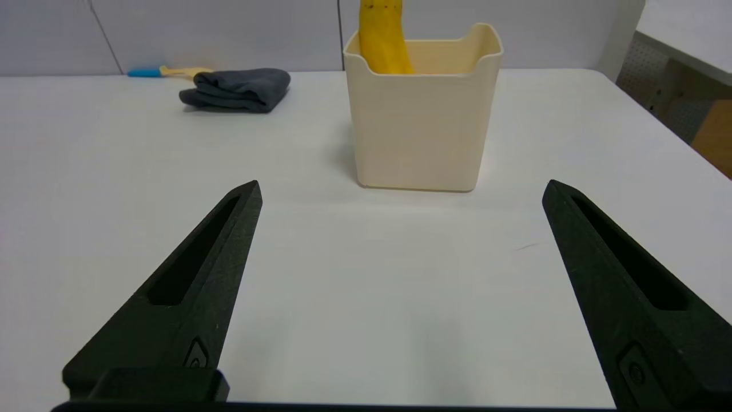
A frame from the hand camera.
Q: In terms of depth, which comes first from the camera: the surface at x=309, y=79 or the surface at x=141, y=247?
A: the surface at x=141, y=247
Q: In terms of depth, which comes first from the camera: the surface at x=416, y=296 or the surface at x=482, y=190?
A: the surface at x=416, y=296
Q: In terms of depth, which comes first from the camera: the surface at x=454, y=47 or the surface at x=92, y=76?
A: the surface at x=454, y=47
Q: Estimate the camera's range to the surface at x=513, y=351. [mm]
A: 215 mm
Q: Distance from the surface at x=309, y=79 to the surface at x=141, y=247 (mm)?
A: 403 mm
